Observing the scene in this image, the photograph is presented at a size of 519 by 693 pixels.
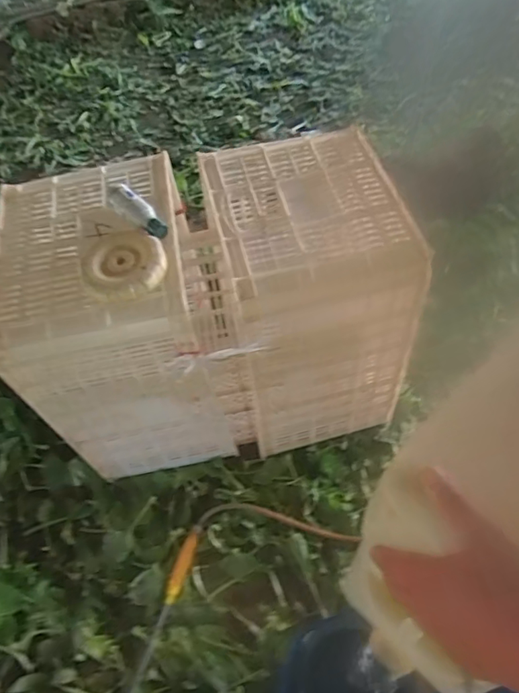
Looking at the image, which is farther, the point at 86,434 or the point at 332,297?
the point at 86,434

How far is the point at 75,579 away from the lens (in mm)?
1120

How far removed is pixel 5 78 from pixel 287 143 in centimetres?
196.1

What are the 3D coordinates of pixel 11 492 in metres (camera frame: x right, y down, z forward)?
(-0.612, 0.360, 1.310)

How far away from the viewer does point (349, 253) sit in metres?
0.870

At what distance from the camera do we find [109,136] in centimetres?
220.9

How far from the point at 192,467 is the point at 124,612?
0.345m

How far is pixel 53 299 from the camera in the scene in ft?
2.795

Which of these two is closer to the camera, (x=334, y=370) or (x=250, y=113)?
(x=334, y=370)

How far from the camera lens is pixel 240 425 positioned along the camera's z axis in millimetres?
1177

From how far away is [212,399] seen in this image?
1.086 meters

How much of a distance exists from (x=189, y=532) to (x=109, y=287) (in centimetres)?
63.9

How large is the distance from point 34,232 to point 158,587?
76.1 centimetres

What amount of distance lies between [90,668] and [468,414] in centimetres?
95.5

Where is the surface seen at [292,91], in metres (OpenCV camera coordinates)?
(0.153, -1.180, 2.474)

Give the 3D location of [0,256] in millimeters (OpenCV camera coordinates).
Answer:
(-432, -149, 889)

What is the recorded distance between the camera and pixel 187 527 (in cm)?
119.4

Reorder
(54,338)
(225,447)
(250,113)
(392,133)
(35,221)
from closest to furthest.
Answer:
(54,338), (35,221), (225,447), (392,133), (250,113)

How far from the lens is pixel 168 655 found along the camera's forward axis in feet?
3.464

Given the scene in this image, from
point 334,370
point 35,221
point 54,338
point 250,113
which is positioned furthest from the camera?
point 250,113

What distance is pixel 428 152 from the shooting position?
197.7 cm

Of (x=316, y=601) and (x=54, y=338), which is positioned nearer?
(x=54, y=338)

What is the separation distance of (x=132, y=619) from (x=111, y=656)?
74mm
